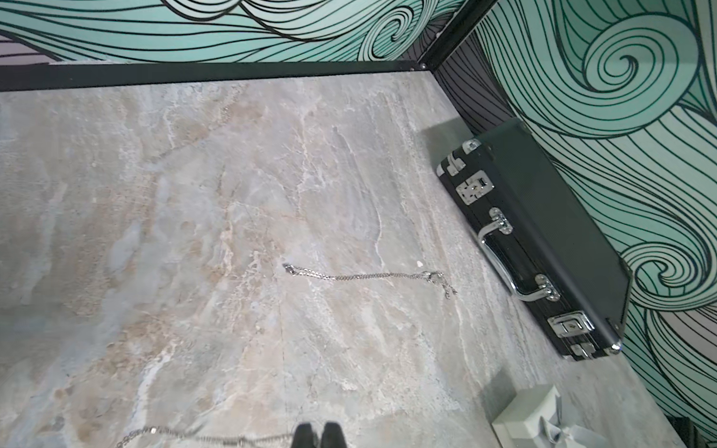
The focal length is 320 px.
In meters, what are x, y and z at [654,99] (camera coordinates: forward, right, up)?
(0.523, 0.405, 0.158)

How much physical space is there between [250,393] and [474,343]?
0.251m

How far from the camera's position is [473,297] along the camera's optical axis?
39.5 centimetres

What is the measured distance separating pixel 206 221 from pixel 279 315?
0.295ft

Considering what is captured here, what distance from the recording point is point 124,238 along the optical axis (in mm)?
198

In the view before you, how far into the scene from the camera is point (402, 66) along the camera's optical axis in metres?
0.586

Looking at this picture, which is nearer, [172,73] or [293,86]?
[172,73]

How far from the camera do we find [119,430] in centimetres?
15.3

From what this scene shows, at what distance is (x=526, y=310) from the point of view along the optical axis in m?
0.449

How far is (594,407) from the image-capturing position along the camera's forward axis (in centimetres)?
44.3

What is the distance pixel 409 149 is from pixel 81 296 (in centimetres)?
39.2

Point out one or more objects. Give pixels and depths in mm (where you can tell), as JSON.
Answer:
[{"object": "black case", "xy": [557, 236], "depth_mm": 440}, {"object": "necklace", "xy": [199, 439]}]

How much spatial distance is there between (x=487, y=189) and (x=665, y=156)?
0.974 ft

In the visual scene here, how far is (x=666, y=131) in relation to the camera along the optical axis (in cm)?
52.5

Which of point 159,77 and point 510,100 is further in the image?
point 510,100

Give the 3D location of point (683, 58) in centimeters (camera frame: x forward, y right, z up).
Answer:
(49.9, 41.5, 19.8)

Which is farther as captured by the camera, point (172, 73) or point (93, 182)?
point (172, 73)

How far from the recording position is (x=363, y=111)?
435mm
